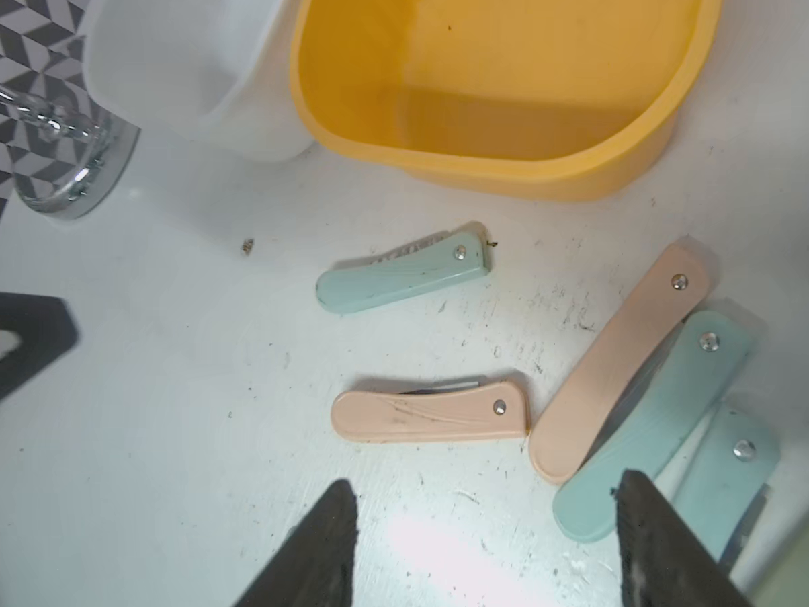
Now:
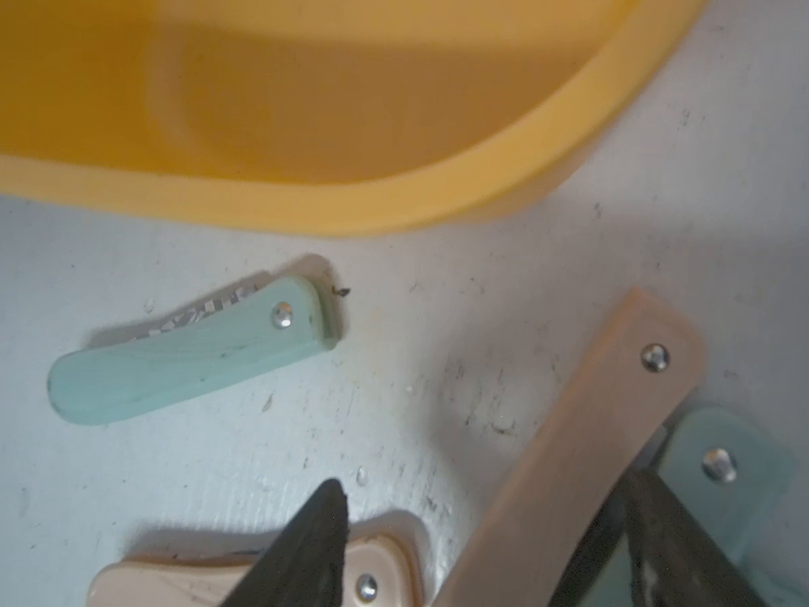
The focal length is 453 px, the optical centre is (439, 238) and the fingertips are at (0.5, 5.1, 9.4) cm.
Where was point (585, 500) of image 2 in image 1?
[631, 363]
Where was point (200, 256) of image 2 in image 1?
[407, 220]
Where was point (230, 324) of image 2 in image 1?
[428, 255]
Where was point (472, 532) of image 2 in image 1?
[562, 383]
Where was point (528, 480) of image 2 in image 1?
[597, 351]
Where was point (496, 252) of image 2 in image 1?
[589, 224]
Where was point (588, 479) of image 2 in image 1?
[634, 351]
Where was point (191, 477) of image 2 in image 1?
[391, 349]
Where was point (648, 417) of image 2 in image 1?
[672, 316]
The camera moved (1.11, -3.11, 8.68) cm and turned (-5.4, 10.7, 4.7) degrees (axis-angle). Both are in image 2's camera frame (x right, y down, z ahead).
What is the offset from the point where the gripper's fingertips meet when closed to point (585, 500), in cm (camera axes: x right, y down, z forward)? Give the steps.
In image 1: (631, 363)
Lens distortion: small
Without the rotation = (631, 363) rotated by (5.4, -10.7, -4.7) degrees = (542, 301)
Parallax in y = 301 - 500 = -199 px
Pixels from centre = 301 - 238 = 63 px
Depth = (focal length · move down - pixels from centre · move ahead) / parallax = (453 · (-3.11) - 63 · 8.68) / (-199) = (-1408.83 - 546.84) / (-199) = -1955.67 / (-199) = 9.8 cm
Right of the camera ≈ 3.2 cm
Down from the camera ≈ 5.3 cm
From the fingertips = (right, down, depth) - fingertips = (3.2, 5.3, 9.8) - (0.5, 5.1, 9.4) = (2.7, 0.2, 0.4) cm
Between the fingers? maybe
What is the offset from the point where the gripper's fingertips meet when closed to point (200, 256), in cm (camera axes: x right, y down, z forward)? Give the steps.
In image 1: (407, 220)
Lens distortion: small
Without the rotation = (407, 220) rotated by (5.4, -10.7, -4.7) degrees = (316, 182)
Parallax in x = 316 - 200 = 116 px
Pixels from centre = 316 - 439 = -123 px
Depth = (focal length · move right - pixels from centre · move ahead) / parallax = (453 · 1.11 - (-123) · 8.68) / 116 = (502.83 - (-1067.64)) / 116 = 1570.47 / 116 = 13.5 cm
Right of the camera = (x - centre x) · depth / focal length = (200 - 439) · 13.5 / 453 = -7.1 cm
Down from the camera = (y - centre y) · depth / focal length = (256 - 238) · 13.5 / 453 = 0.5 cm
From the fingertips = (right, down, depth) - fingertips = (-7.1, 0.5, 13.5) - (0.5, 5.1, 9.4) = (-7.6, -4.6, 4.1) cm
Between the fingers? no
